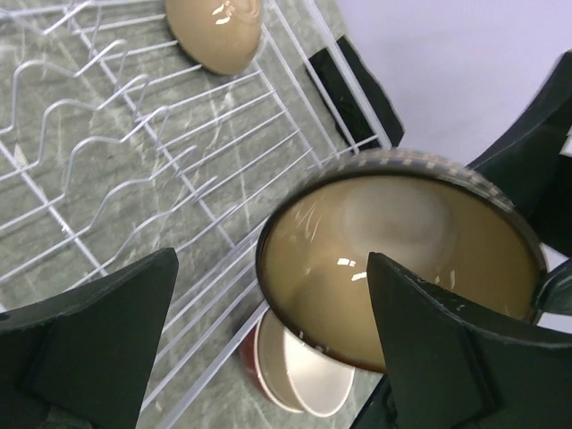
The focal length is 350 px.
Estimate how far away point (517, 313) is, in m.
0.13
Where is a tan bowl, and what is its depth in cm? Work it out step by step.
Location: (217, 31)
Endpoints: (175, 37), (259, 37)
Size in pixels = 259 − 175 = 84 px
True size ≈ 9.2 cm
Distance = focal length × true size / size in pixels = 350 × 9.2 / 84 = 38.3 cm
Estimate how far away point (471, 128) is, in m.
0.63
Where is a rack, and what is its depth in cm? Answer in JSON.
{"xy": [138, 152], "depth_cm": 33.7}
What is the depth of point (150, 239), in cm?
32.5
